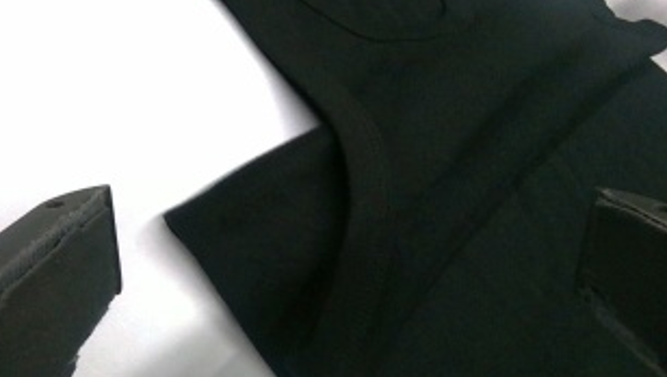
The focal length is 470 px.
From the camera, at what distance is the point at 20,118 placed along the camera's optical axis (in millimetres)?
155

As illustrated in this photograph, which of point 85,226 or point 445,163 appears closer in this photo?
point 85,226

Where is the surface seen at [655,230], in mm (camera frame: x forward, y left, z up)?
(77, -50, -7)

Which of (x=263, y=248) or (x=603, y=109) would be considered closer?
(x=263, y=248)

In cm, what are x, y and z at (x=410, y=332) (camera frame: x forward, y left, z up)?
(17.1, -2.7, -5.1)

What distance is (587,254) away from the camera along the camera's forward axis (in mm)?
90

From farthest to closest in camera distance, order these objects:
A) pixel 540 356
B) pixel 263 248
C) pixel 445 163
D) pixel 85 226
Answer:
pixel 445 163 → pixel 540 356 → pixel 263 248 → pixel 85 226

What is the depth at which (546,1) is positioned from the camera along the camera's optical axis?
1.081ft

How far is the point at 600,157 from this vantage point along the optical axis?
0.269 metres

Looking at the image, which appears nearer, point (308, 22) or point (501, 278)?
point (501, 278)

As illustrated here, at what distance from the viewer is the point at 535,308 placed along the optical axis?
20.0 centimetres

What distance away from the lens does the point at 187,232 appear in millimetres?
156

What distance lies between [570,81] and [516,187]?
0.103 metres

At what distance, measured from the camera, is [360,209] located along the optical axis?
0.186m

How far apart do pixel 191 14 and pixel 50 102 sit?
77mm

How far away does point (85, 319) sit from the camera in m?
0.078

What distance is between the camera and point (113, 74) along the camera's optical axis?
177 mm

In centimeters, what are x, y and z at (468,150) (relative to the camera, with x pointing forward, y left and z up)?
(22.7, -6.4, 1.8)

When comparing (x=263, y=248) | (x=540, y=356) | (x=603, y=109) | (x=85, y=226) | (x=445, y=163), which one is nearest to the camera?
(x=85, y=226)

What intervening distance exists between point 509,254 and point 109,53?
7.39 inches

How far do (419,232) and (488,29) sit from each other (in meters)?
0.160

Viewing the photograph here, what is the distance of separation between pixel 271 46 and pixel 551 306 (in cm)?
16.6

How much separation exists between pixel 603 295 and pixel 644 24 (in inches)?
13.04
